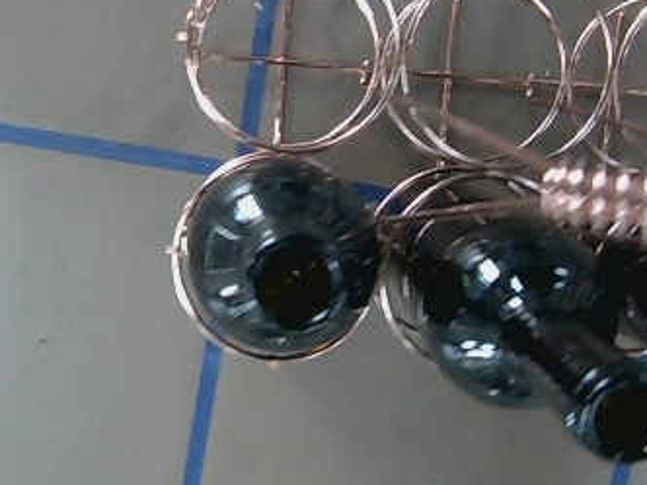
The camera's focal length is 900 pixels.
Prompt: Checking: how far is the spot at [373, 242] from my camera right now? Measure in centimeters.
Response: Approximately 32.9 cm.

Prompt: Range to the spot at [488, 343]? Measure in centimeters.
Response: It's roughly 31.5 cm from the lens.

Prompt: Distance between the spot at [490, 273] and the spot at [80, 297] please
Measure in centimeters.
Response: It comes to 24.7 cm.

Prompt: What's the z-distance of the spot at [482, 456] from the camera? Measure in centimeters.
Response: Depth: 51.0 cm.

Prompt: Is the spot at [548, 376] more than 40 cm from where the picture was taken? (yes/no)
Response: No.

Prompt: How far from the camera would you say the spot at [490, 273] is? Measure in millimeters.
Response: It's 327 mm away.

